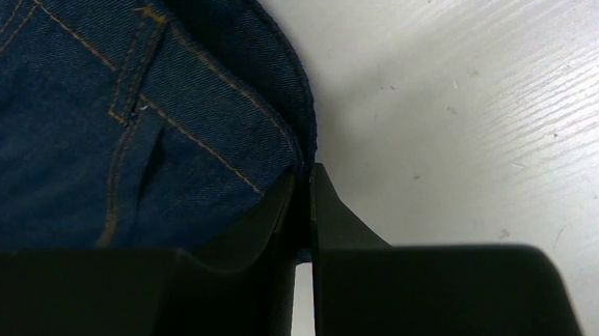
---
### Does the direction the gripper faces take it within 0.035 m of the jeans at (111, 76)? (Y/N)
N

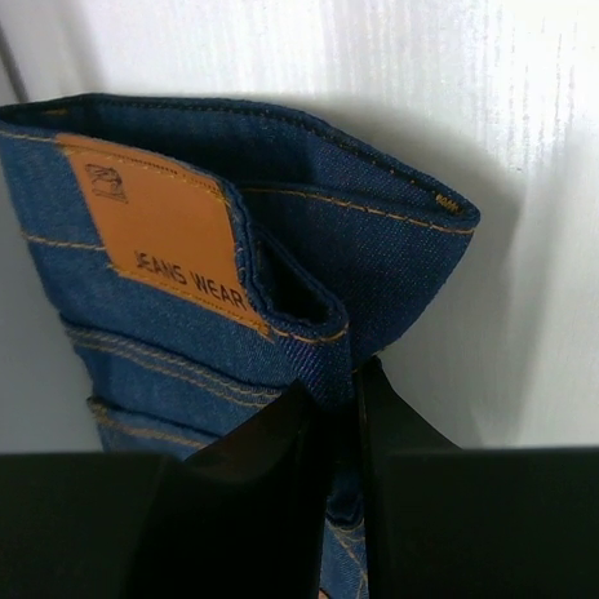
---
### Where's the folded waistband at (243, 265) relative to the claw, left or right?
left

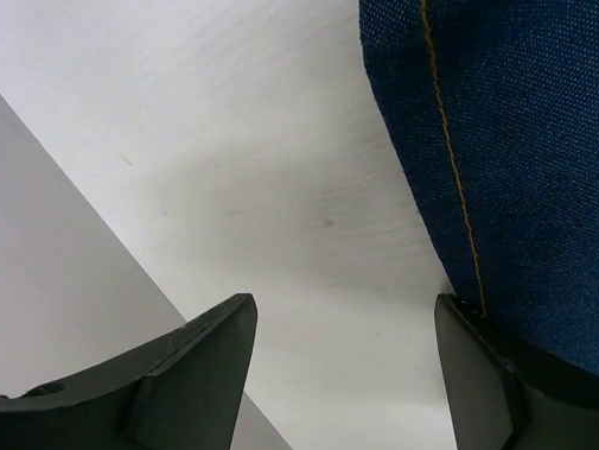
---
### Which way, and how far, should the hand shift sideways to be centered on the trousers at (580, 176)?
right 0.055 m

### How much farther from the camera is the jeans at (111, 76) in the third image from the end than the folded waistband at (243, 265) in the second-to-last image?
0.035 m

